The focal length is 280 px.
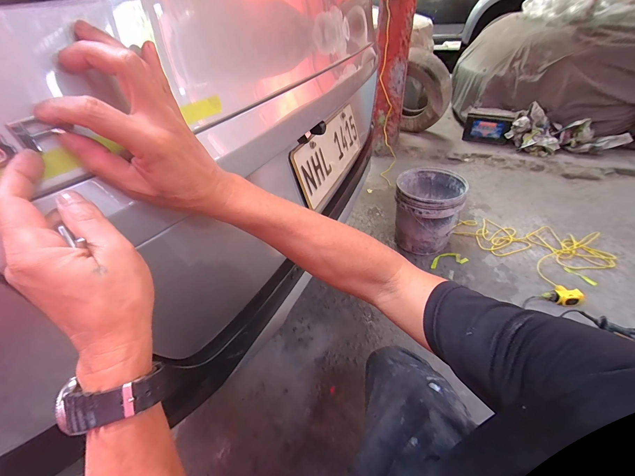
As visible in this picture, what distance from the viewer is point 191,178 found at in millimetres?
251

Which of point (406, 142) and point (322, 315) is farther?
point (406, 142)

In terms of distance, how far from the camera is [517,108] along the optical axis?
2.117m

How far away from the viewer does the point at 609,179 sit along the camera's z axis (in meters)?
1.612

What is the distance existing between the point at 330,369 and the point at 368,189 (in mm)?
1218

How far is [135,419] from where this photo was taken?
19.5 cm

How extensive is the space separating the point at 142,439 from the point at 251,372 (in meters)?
0.847

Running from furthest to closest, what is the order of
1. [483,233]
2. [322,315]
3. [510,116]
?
[510,116], [483,233], [322,315]

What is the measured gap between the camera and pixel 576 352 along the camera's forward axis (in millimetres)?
218

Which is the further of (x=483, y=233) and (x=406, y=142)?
(x=406, y=142)

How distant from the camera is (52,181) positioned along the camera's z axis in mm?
224

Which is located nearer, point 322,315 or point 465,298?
point 465,298

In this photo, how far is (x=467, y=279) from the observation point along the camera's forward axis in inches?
47.32

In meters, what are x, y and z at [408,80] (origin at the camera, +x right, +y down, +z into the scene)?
(0.813, -1.400, 2.491)

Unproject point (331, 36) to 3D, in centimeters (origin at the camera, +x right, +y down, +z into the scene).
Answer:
(4.9, -69.6, 96.5)

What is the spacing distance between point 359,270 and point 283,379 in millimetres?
770

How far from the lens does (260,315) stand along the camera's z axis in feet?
1.689

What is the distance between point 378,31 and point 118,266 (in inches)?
80.30

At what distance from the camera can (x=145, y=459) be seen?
195 mm

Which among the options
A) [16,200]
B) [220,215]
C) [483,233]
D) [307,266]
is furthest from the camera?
[483,233]

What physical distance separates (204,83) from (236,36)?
298 millimetres

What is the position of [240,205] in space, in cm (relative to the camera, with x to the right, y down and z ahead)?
(-7.8, -3.4, 28.6)

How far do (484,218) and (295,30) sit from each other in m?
1.241
